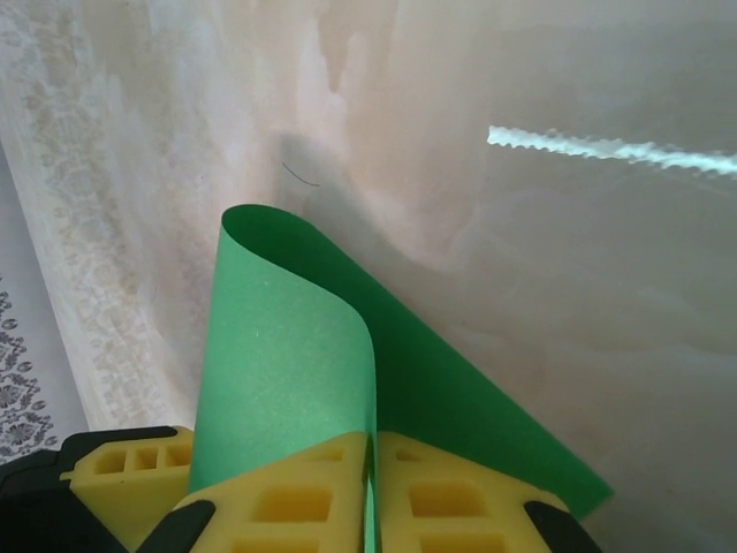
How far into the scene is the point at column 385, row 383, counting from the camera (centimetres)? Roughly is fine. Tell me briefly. It's 9 cm away.
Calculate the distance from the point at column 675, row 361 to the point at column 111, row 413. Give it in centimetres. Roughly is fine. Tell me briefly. About 45 cm apart.
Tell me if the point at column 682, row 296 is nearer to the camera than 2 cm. No
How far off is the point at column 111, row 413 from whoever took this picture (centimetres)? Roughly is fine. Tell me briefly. About 40 cm.
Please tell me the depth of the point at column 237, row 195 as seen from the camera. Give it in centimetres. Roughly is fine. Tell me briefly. 12 cm, roughly.
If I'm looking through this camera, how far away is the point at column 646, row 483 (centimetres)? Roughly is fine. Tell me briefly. I'd estimate 6 cm.
